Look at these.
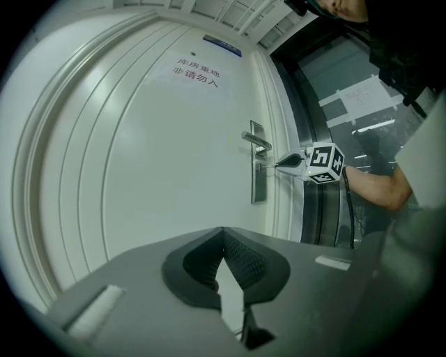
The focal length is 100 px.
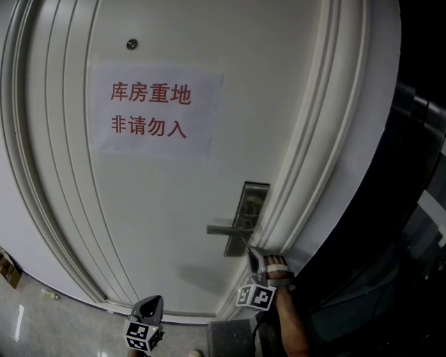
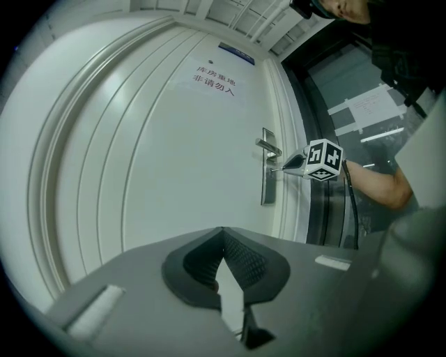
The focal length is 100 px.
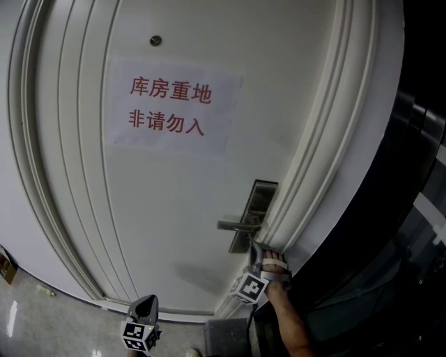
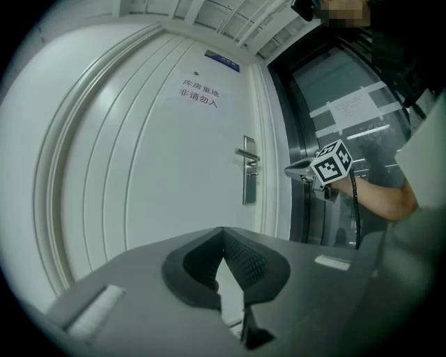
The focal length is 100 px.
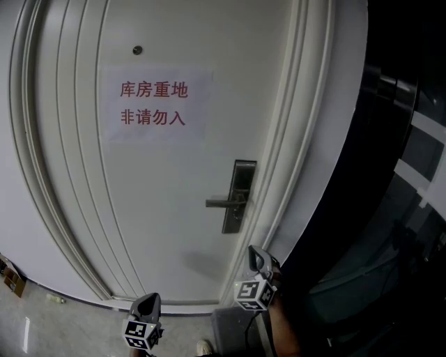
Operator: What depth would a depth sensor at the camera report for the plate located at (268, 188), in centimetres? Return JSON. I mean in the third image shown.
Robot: {"result_cm": 39.7}
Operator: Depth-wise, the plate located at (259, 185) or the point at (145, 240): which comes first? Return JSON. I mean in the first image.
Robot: {"result": "point at (145, 240)"}
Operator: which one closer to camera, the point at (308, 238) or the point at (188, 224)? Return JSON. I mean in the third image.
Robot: {"result": "point at (188, 224)"}
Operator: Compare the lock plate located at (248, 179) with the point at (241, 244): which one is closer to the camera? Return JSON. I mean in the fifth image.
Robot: {"result": "point at (241, 244)"}
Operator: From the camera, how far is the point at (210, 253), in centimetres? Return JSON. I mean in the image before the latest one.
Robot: {"result_cm": 8.0}
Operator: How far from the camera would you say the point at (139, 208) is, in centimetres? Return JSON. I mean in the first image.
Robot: {"result_cm": 21.0}
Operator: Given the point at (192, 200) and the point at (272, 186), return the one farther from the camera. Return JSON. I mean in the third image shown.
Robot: {"result": "point at (272, 186)"}
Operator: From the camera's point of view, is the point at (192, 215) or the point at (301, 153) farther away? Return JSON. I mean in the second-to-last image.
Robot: {"result": "point at (301, 153)"}
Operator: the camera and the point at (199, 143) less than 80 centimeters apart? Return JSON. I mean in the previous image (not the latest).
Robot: {"result": true}
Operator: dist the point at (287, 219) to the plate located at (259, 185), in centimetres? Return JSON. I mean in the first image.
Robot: {"result_cm": 19.6}
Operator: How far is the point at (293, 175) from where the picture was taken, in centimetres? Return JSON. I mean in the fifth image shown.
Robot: {"result_cm": 28.9}
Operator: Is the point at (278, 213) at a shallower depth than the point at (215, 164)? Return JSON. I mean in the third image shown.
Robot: {"result": false}
